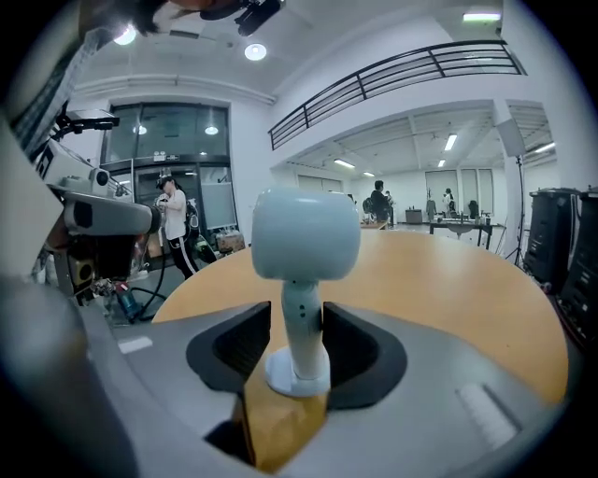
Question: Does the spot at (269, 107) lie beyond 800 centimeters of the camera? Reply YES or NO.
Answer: NO

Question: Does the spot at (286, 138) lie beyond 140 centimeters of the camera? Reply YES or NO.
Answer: YES

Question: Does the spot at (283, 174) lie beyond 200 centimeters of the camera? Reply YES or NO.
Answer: YES

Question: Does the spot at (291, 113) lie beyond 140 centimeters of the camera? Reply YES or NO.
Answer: YES

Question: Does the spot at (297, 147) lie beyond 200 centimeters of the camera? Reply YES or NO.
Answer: YES

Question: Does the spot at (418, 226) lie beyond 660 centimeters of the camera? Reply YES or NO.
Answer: NO

